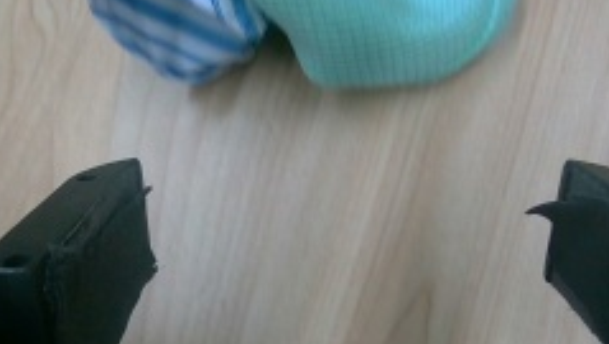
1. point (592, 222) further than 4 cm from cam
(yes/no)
Yes.
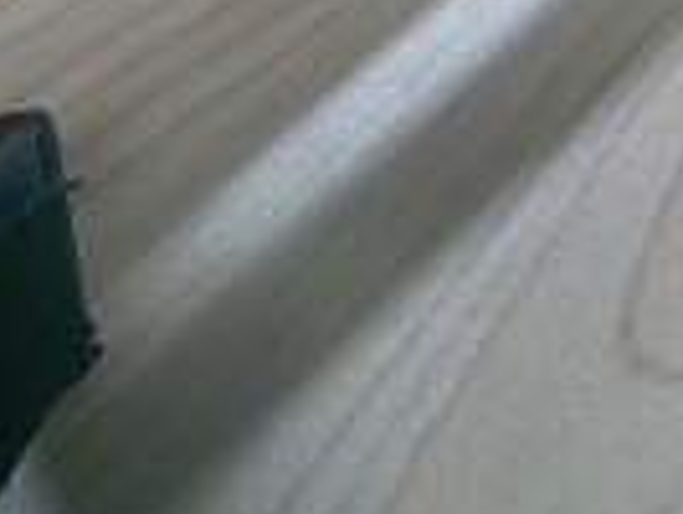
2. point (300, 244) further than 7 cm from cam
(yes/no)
Yes.
